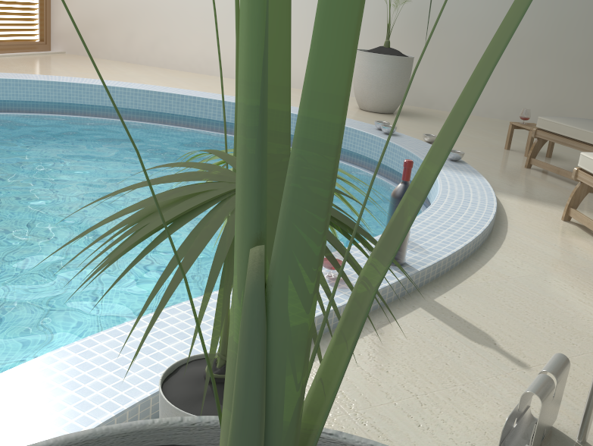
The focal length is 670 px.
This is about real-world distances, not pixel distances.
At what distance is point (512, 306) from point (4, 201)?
296 centimetres

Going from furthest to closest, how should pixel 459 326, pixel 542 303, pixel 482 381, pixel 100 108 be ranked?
pixel 100 108 → pixel 542 303 → pixel 459 326 → pixel 482 381

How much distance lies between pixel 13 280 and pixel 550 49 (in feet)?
22.2

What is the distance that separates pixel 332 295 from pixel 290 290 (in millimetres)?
61

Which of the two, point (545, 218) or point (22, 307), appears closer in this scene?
point (22, 307)

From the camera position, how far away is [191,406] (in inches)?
50.0

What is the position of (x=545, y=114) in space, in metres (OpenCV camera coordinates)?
(3.01, -1.30, 8.00)

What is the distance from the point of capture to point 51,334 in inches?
103

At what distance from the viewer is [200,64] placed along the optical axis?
9034 millimetres

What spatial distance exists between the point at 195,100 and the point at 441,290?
4.40 meters

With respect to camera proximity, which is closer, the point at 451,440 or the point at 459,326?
the point at 451,440

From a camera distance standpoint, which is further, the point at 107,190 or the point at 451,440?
the point at 107,190

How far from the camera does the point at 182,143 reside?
6045mm

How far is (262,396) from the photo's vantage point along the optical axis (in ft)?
0.97

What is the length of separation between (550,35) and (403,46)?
1.72m

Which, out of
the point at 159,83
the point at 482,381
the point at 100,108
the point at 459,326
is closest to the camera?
the point at 482,381

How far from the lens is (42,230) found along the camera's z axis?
3.65 meters

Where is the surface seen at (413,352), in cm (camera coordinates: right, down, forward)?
(39, 43, 223)

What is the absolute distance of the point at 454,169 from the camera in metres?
4.68

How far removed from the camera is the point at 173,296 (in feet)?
9.99

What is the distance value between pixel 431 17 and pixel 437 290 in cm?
606

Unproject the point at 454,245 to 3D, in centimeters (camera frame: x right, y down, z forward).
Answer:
(73, 10, 309)

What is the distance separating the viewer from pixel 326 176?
26 centimetres
